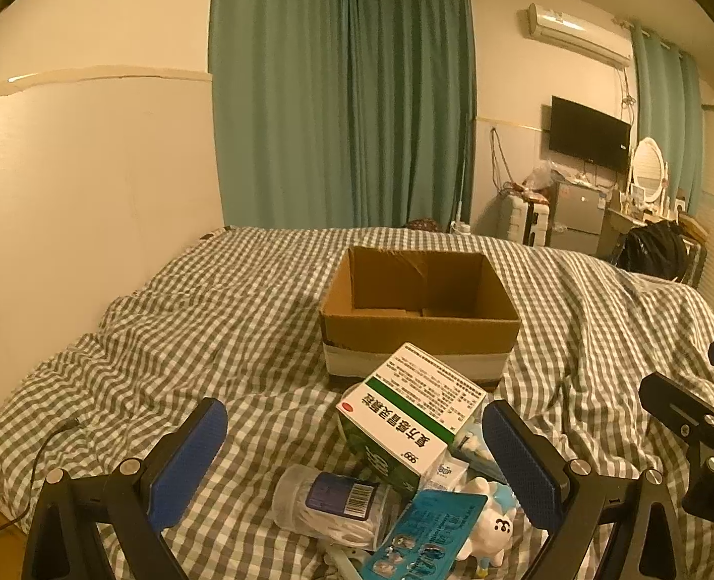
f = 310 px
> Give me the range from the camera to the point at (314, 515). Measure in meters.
The point at (314, 515) has a depth from the camera of 0.186 m.
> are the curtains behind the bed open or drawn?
The curtains behind the bed are drawn shut.
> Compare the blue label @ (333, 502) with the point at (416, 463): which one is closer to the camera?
In the depth comparison of the blue label @ (333, 502) and the point at (416, 463), the closer one is the point at (416, 463).
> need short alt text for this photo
Gripper over assorted items on a checkered bed
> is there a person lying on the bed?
No, there's nobody on the bed.
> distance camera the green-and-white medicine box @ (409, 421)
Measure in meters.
The green-and-white medicine box @ (409, 421) appears at a camera distance of 0.184 m.
